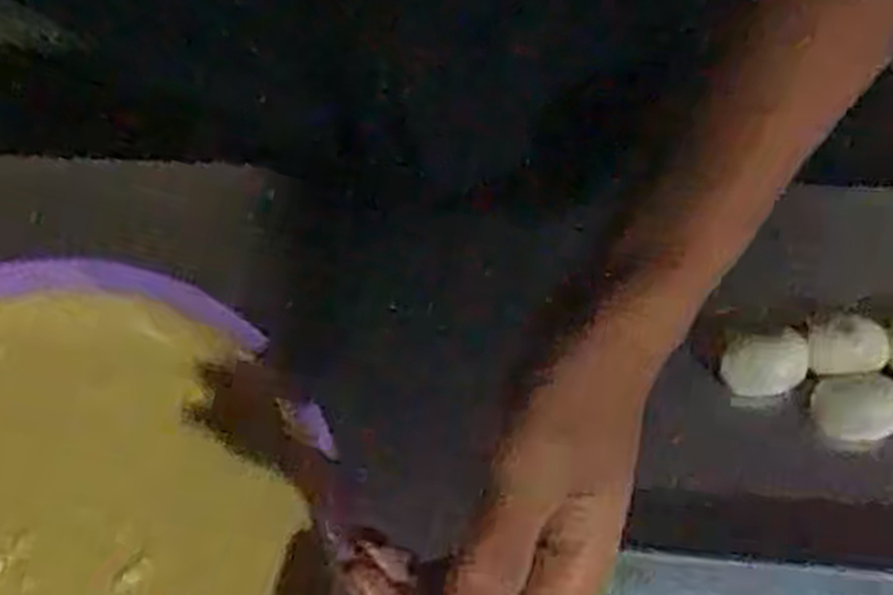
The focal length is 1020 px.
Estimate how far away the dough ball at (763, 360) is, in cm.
53.3
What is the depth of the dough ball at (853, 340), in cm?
53.4
